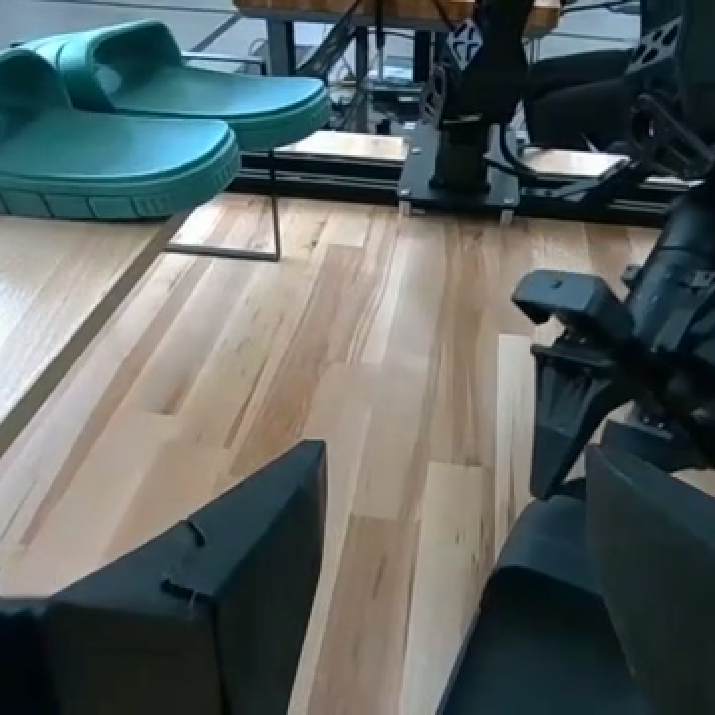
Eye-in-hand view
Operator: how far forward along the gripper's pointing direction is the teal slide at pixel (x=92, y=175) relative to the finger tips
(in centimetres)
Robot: 26.2 cm
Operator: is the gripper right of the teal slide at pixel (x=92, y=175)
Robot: yes
